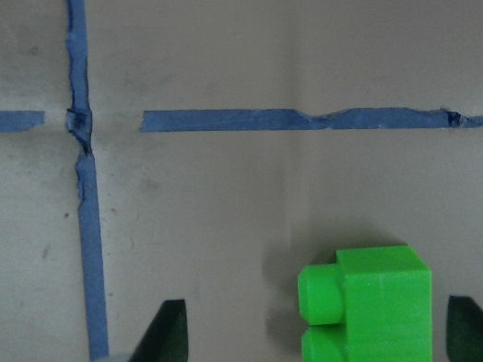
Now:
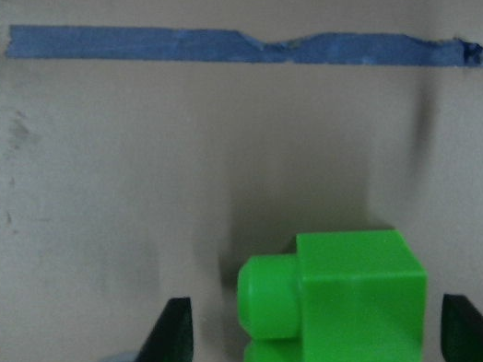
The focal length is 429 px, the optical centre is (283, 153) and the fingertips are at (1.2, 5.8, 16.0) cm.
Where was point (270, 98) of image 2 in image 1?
[316, 153]
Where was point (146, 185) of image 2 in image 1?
[229, 217]
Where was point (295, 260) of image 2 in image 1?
[337, 267]
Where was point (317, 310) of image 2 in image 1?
[355, 302]
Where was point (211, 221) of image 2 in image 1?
[274, 242]
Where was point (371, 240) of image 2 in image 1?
[391, 252]
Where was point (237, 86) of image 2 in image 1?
[293, 145]
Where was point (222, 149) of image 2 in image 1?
[283, 190]
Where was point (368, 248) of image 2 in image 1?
[389, 257]
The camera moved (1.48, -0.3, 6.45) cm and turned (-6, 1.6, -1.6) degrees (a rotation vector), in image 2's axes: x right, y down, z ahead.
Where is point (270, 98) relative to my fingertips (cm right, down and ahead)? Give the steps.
Match in image 1: (316, 153)
Lens distortion: small
Without the rotation = (316, 153) rotated by (6, -1.6, 1.6) degrees = (305, 109)
Shift in x = 305 - 270 = 35 px
Pixels from centre = 305 - 283 = 22 px
Depth = (focal length * move right - pixels from centre * move ahead) / shift = (429 * 1.48 - 22 * 6.45) / 35 = (634.92 - 141.9) / 35 = 493.02 / 35 = 14.1 cm
Right of the camera = (x - centre x) * depth / focal length = (270 - 283) * 14.1 / 429 = -0.4 cm
Down from the camera = (y - centre y) * depth / focal length = (98 - 153) * 14.1 / 429 = -1.8 cm
From the fingertips = (right, down, depth) - fingertips = (-0.4, -1.8, 14.1) - (1.2, 5.8, 16.0) = (-1.6, -7.6, -1.9) cm
Between the fingers? no
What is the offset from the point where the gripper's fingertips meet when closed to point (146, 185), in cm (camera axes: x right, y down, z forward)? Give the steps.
Match in image 1: (229, 217)
Lens distortion: small
Without the rotation = (229, 217) rotated by (6, -1.6, 1.6) degrees = (216, 170)
Shift in x = 216 - 146 = 70 px
Pixels from centre = 216 - 283 = -67 px
Depth = (focal length * move right - pixels from centre * move ahead) / shift = (429 * 1.48 - (-67) * 6.45) / 70 = (634.92 - (-432.15)) / 70 = 1067.07 / 70 = 15.2 cm
Right of the camera = (x - centre x) * depth / focal length = (146 - 283) * 15.2 / 429 = -4.9 cm
Down from the camera = (y - centre y) * depth / focal length = (185 - 153) * 15.2 / 429 = 1.1 cm
From the fingertips = (right, down, depth) - fingertips = (-4.9, 1.1, 15.2) - (1.2, 5.8, 16.0) = (-6.1, -4.7, -0.8) cm
Between the fingers? no
